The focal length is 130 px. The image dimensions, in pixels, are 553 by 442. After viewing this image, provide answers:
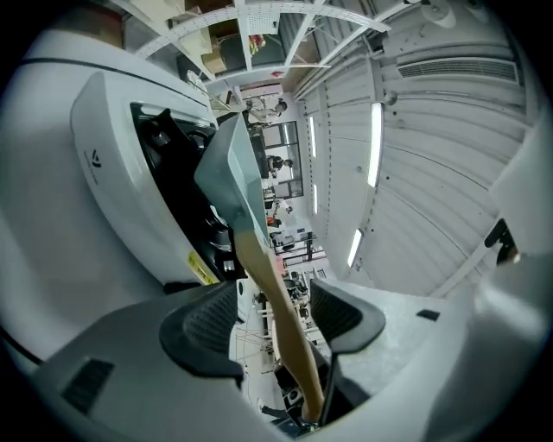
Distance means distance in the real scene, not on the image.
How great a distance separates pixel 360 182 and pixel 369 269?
203.9 centimetres

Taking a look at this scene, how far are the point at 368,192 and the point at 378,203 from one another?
297mm

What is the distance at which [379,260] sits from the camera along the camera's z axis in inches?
87.74

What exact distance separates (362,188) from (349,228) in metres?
1.276

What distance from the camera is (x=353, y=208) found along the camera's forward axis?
301.1 cm

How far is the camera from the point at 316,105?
317.3 centimetres

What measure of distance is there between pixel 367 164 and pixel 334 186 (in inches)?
62.97

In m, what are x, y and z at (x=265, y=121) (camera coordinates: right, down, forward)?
(-0.221, -1.986, 2.283)

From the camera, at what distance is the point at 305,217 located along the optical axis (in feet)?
16.658

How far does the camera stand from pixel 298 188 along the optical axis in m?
4.609

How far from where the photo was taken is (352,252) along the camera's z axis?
2762 mm

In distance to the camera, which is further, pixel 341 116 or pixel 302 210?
pixel 302 210

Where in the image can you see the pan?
[231, 172]

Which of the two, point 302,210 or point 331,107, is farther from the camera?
point 302,210

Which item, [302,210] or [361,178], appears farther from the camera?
[302,210]

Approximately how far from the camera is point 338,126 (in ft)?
8.777

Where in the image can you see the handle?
(279, 302)

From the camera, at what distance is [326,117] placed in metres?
2.953

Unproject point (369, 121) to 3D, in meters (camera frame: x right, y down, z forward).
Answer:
(1.651, -1.748, 1.710)
